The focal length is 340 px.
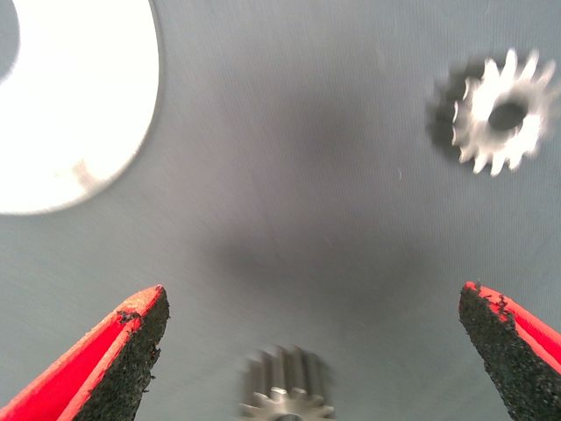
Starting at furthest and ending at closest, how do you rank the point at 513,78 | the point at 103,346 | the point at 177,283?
1. the point at 177,283
2. the point at 513,78
3. the point at 103,346

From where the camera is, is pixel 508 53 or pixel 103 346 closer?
pixel 103 346

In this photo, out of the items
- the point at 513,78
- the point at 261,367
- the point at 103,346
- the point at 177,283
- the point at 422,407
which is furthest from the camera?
the point at 422,407

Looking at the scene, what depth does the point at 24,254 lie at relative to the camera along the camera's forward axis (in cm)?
16.1

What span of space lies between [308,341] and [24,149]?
0.169 meters

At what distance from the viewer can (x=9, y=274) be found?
16.5cm

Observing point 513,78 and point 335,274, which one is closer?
point 513,78

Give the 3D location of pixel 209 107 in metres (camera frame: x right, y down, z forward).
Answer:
(-0.032, -0.041, 0.142)

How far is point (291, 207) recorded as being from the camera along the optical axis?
0.533 feet

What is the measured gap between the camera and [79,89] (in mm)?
129

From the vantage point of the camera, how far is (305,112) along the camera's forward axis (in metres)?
0.146

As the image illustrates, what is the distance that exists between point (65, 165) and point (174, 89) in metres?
0.056

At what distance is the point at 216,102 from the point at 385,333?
0.519 feet

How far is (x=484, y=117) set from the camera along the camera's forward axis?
0.477 ft

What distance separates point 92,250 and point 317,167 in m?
0.116

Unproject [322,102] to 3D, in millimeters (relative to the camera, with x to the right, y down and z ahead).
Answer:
(16, -45, 145)

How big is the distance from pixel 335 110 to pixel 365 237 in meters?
0.065

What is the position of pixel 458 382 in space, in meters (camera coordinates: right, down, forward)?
(0.113, 0.116, 0.218)

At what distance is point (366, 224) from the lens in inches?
6.65

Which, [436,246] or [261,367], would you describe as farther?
[261,367]

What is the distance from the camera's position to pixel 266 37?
5.22 inches

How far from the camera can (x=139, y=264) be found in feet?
0.552

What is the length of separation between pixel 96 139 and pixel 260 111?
0.068 metres
